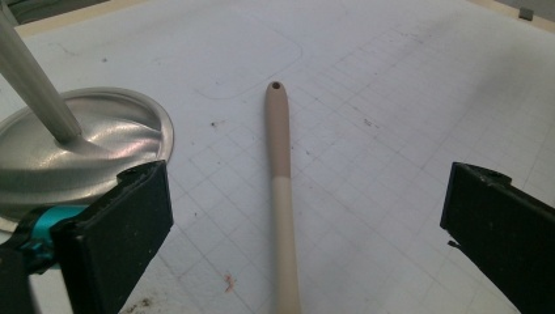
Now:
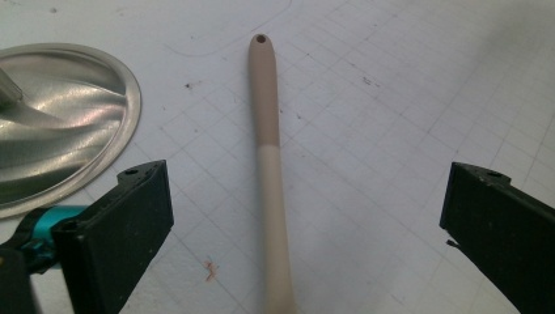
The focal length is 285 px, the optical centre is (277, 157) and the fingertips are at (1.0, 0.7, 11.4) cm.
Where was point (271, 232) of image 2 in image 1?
[282, 251]
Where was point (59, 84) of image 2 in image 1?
[109, 121]
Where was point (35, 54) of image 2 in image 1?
[90, 97]
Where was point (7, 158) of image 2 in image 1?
[67, 182]
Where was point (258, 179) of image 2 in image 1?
[271, 206]
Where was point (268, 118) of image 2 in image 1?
[281, 153]
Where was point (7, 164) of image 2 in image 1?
[67, 186]
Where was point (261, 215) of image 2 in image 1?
[274, 236]
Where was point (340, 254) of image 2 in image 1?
[342, 273]
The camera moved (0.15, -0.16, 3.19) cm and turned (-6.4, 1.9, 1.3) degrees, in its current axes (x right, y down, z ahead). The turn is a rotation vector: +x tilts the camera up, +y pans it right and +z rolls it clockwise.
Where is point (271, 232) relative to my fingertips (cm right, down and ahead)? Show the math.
Match in image 1: (282, 251)
Lens distortion: small
Without the rotation = (282, 251) rotated by (6.4, -1.9, -1.3) degrees = (274, 217)
Disparity in y = 217 - 232 = -15 px
Pixels from centre = 217 - 157 = 60 px
Depth = (focal length × move down - pixels from centre × move ahead) / disparity = (285 × (-0.16) - 60 × 3.19) / (-15) = (-45.6 - 191.4) / (-15) = -237 / (-15) = 15.8 cm
Right of the camera = (x - centre x) × depth / focal length = (271 - 277) × 15.8 / 285 = -0.3 cm
Down from the camera = (y - centre y) × depth / focal length = (232 - 157) × 15.8 / 285 = 4.2 cm
From the fingertips = (right, down, depth) - fingertips = (-0.3, 4.2, 15.8) - (1.0, 0.7, 11.4) = (-1.3, 3.5, 4.4) cm
If I closed now, would that point be between the fingertips? no
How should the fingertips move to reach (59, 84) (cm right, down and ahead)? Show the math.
Match in image 1: (109, 121)
Lens distortion: small
Without the rotation = (109, 121) rotated by (6.4, -1.9, -1.3) degrees = (91, 91)
Disparity in x = 91 - 59 = 32 px
Pixels from centre = 91 - 277 = -186 px
Depth = (focal length × move right - pixels from centre × move ahead) / disparity = (285 × 0.15 - (-186) × 3.19) / 32 = (42.75 - (-593.34)) / 32 = 636.09 / 32 = 19.9 cm
Right of the camera ≈ -15.4 cm
Down from the camera ≈ -5.1 cm
From the fingertips = (right, down, depth) - fingertips = (-15.4, -5.1, 19.9) - (1.0, 0.7, 11.4) = (-16.4, -5.8, 8.5) cm
If I closed now, would that point be between the fingertips? no
